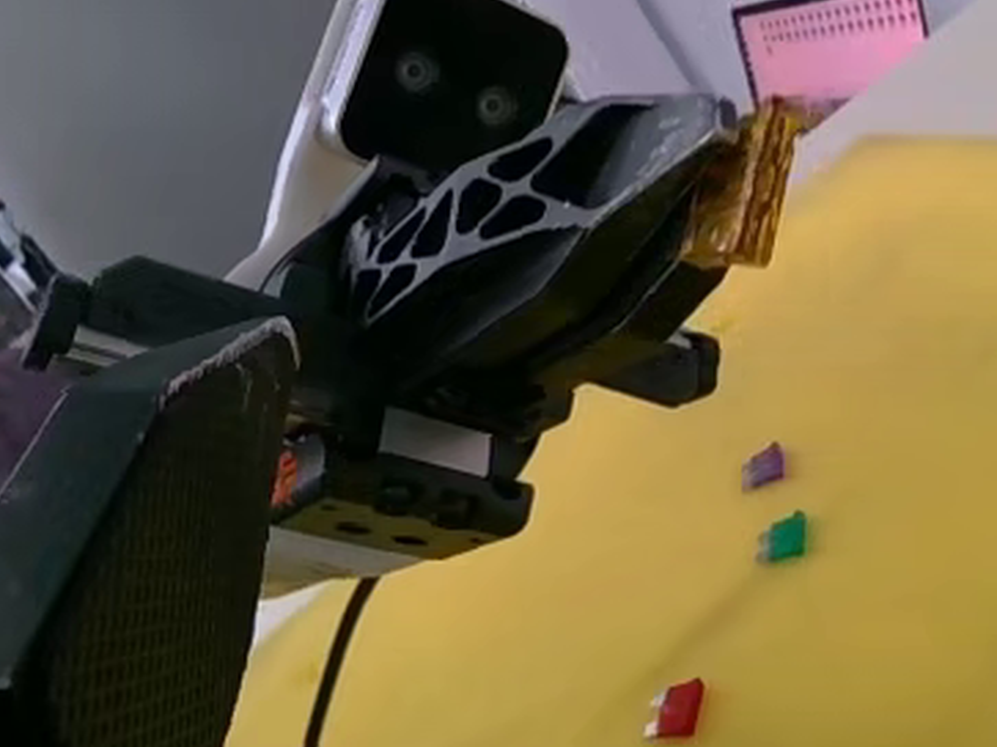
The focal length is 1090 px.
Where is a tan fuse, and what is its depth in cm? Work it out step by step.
Location: (751, 188)
Edges: (716, 268), (780, 98)
Apparent size = sqrt((780 - 716)^2 + (268 - 98)^2) = 182 px
Physical size ≈ 1.9 cm
Depth = focal length * physical size / apparent size = 1090 * 1.9 / 182 = 11.4 cm
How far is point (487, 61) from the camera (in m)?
0.211
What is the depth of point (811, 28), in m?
1.205
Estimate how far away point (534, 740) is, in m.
0.354
